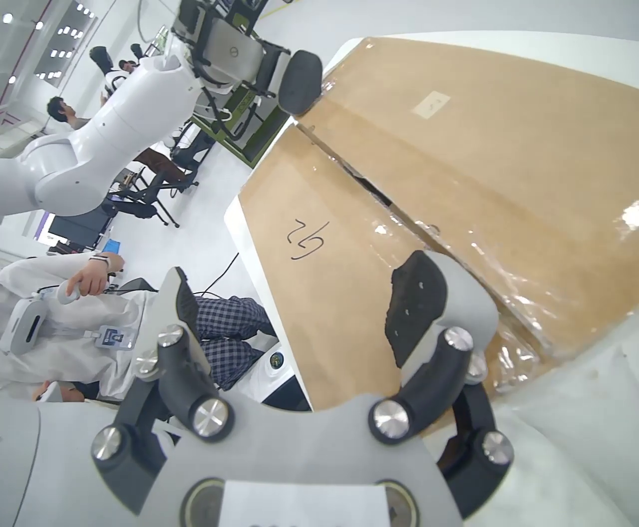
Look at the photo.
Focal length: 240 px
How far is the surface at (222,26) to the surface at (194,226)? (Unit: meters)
Around 2.371 m.
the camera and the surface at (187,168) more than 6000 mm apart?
no
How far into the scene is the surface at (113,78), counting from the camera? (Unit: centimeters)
It's about 212.8 cm away.
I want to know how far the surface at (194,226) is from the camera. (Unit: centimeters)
It's about 233.3 cm away.
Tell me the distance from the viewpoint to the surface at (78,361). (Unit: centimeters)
I'd estimate 68.7 cm.
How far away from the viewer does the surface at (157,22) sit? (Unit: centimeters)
Roughly 415.4 cm from the viewpoint.
